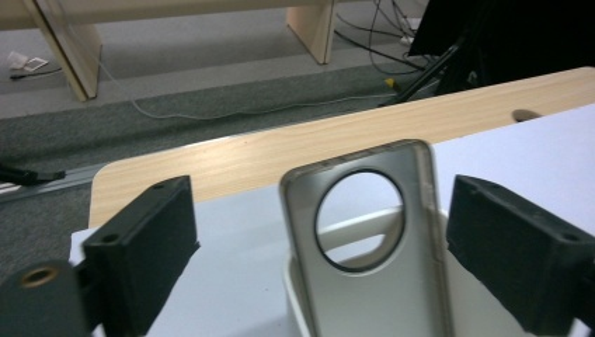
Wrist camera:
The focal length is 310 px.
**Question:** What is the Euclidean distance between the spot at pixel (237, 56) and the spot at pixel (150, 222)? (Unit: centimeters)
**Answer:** 187.7 cm

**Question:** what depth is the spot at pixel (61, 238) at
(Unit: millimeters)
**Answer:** 974 mm

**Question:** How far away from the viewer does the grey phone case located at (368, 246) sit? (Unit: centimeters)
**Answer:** 17.0 cm

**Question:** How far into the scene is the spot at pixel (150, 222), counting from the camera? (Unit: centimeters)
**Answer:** 6.9 cm

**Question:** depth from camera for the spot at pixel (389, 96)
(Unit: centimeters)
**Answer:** 160.5 cm

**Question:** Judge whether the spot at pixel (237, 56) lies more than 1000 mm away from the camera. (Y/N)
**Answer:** Y

